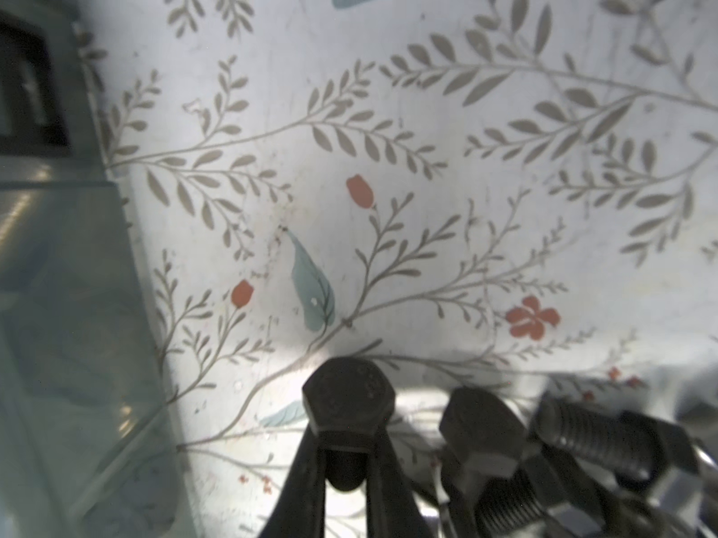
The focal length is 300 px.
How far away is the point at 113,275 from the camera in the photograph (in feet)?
0.285

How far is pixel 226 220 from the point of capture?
9.3 centimetres

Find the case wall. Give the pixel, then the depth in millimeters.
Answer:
(26, 279), 62 millimeters

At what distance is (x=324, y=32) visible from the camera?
77 millimetres

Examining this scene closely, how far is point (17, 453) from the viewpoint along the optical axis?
0.203 ft

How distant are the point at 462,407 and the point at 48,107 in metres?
0.132

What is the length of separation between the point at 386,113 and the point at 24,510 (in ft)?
0.398

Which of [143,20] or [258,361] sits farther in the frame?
[258,361]

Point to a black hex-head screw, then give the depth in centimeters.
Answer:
(348, 396), 8.2 centimeters

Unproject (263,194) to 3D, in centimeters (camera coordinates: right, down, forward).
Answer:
(-2.9, -2.1, 9.0)

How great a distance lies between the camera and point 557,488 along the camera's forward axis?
9.1cm

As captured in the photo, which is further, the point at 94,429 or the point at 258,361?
the point at 258,361

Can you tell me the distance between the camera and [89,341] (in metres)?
0.078

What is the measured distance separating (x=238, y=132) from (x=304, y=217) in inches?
1.16

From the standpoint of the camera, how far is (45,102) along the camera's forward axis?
0.218 feet

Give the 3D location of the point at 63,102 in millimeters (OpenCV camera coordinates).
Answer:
(-72, -38, 70)

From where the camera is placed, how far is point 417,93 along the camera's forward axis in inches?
3.14

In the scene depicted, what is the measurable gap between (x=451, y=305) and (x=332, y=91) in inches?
2.69
